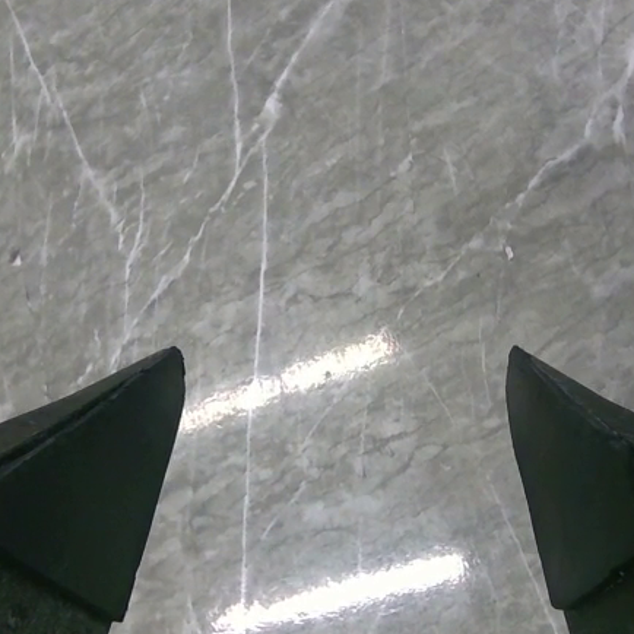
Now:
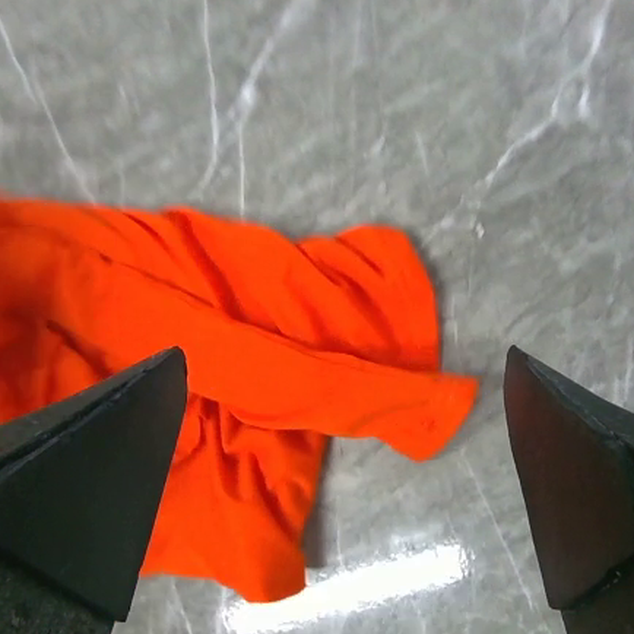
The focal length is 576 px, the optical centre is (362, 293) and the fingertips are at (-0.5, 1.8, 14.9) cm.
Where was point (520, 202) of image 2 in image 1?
[551, 225]
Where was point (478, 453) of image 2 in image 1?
[504, 480]
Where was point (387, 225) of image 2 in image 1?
[414, 245]
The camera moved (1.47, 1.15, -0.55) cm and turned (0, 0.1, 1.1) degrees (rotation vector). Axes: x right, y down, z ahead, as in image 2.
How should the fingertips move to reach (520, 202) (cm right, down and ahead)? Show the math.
Match in image 1: (551, 225)
Lens distortion: small
With the camera's turn undone = (551, 225) rotated by (0, -0.1, -1.1) degrees = (549, 221)
Shift in x = 549 - 520 = 29 px
Pixels from centre = 549 - 362 = 187 px
Depth = (focal length * move right - pixels from centre * move ahead) / shift = (576 * 1.47 - 187 * (-0.55)) / 29 = (846.72 - (-102.85)) / 29 = 949.57 / 29 = 32.7 cm
Right of the camera = (x - centre x) * depth / focal length = (520 - 362) * 32.7 / 576 = 9.0 cm
Down from the camera = (y - centre y) * depth / focal length = (202 - 293) * 32.7 / 576 = -5.2 cm
Offset = (right, down, depth) - fingertips = (9.0, -5.2, 32.7) - (-0.5, 1.8, 14.9) = (9.5, -7.0, 17.8) cm
Between the fingers? no
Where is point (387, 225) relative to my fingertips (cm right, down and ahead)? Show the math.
Match in image 1: (414, 245)
Lens distortion: small
With the camera's turn undone = (414, 245) rotated by (0, -0.1, -1.1) degrees = (412, 244)
Shift in x = 412 - 387 = 25 px
Pixels from centre = 412 - 362 = 50 px
Depth = (focal length * move right - pixels from centre * move ahead) / shift = (576 * 1.47 - 50 * (-0.55)) / 25 = (846.72 - (-27.5)) / 25 = 874.22 / 25 = 35.0 cm
Right of the camera = (x - centre x) * depth / focal length = (387 - 362) * 35.0 / 576 = 1.5 cm
Down from the camera = (y - centre y) * depth / focal length = (225 - 293) * 35.0 / 576 = -4.1 cm
Offset = (right, down, depth) - fingertips = (1.5, -4.1, 35.0) - (-0.5, 1.8, 14.9) = (2.0, -5.9, 20.1) cm
Between the fingers? no
